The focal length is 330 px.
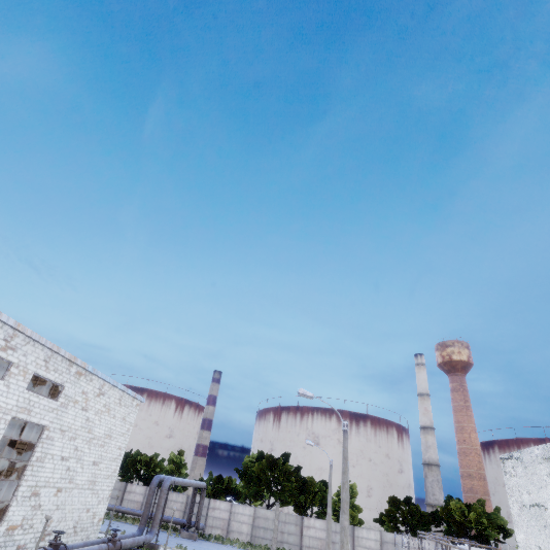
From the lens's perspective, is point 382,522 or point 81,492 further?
point 382,522

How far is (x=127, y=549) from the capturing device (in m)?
22.3

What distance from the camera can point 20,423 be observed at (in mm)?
20592

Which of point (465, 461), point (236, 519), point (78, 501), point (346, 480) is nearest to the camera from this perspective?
point (346, 480)

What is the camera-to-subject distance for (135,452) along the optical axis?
4744 centimetres

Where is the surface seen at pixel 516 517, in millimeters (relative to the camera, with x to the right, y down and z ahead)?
(8144, 8306, 11310)

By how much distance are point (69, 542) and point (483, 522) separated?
1701 inches

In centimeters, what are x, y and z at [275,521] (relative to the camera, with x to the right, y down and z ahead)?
(-6, 2677, 3416)

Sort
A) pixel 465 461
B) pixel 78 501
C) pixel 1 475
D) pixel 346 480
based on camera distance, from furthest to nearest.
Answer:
pixel 465 461 → pixel 78 501 → pixel 1 475 → pixel 346 480

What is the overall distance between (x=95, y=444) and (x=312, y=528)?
27916mm

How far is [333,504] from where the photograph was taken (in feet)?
136

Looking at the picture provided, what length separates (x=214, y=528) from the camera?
124ft

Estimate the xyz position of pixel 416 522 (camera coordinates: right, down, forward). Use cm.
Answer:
(1625, 2892, 3780)

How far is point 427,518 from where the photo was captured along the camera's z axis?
39091mm

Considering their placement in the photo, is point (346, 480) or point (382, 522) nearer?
point (346, 480)

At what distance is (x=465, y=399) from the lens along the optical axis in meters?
73.9

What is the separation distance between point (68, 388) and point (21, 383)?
3.87m

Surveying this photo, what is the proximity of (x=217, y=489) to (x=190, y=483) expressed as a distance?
11050 mm

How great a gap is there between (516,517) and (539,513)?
1443mm

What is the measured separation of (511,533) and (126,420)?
146ft

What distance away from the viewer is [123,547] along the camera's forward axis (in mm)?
20213

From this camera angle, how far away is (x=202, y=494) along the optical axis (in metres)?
35.5

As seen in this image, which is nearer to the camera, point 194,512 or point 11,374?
point 11,374
